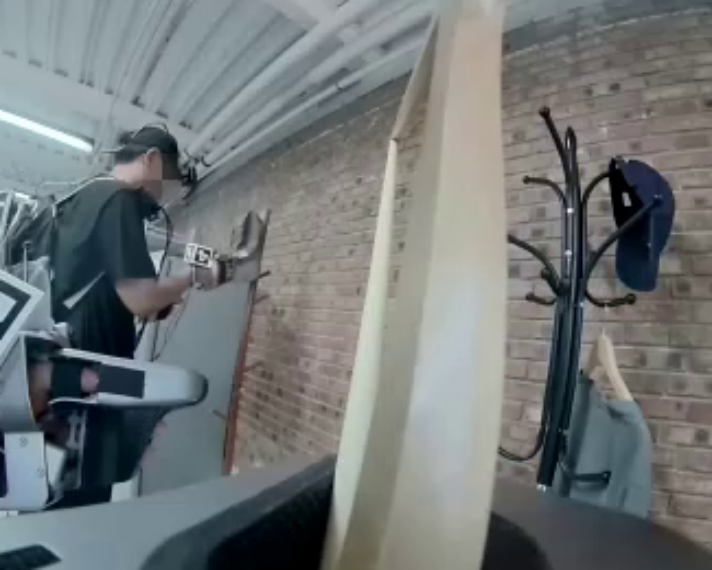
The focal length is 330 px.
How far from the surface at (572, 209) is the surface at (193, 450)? Roughly 1.78 meters.
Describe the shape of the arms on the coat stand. The arms are curved hooks that branch outward and end in rounded knobs.
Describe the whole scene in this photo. A person in dark clothing and a cap stands on the left, looking toward a device held in front of them, in a room with a brick wall and a white ribbed ceiling. A pale upright piece fills the middle of the foreground, with grey and black equipment around it. On the right, a black coat stand holds a cap and a grey garment on a hanger.
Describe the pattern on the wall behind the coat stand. The wall has rows of brownish bricks separated by lighter mortar lines.
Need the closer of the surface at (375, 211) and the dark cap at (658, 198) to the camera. The dark cap at (658, 198).
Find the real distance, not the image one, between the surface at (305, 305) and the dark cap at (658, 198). Roughly 1.41 meters.
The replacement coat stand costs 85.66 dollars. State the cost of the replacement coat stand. The replacement coat stand costs 85.66 dollars.
